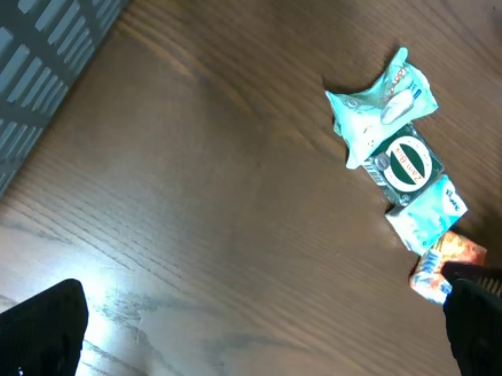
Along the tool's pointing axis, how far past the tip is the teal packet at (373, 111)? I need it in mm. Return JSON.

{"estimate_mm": 269}

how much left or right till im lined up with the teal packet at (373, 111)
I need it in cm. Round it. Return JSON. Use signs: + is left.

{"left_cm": -10}

